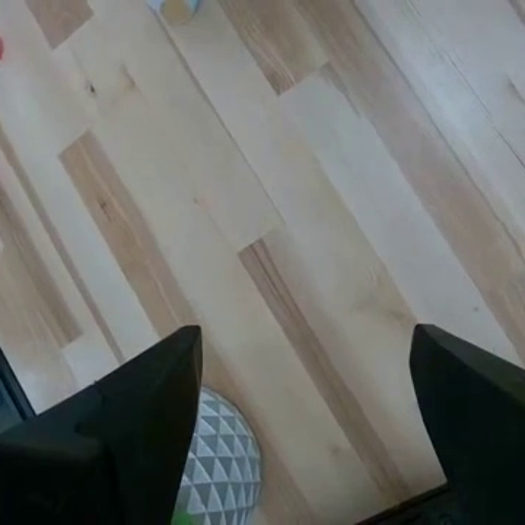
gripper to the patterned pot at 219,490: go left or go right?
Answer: Left
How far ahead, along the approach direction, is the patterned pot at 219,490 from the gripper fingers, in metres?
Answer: 0.117m
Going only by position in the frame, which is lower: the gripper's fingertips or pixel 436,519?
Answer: Pixel 436,519
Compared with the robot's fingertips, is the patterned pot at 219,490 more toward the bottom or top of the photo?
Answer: Bottom
